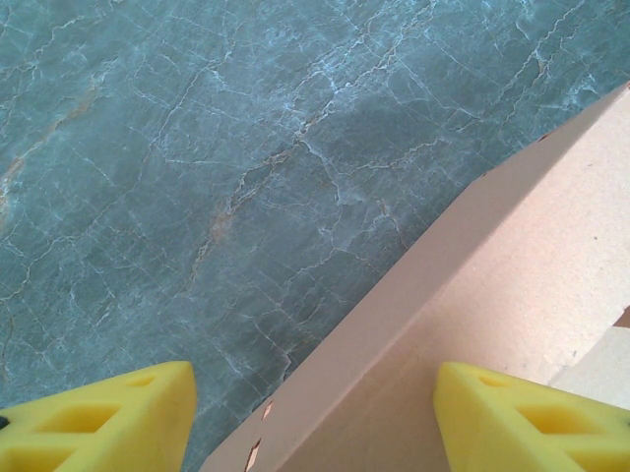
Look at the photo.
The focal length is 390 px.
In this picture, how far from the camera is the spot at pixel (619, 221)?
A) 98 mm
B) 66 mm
A
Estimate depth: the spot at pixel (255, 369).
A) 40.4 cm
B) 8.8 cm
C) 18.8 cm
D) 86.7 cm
C
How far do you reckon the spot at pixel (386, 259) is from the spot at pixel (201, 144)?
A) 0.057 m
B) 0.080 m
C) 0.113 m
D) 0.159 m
C
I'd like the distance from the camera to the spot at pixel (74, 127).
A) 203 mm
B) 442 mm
A
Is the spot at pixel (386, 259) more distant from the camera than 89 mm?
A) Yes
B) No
A
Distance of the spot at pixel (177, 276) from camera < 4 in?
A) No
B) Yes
A
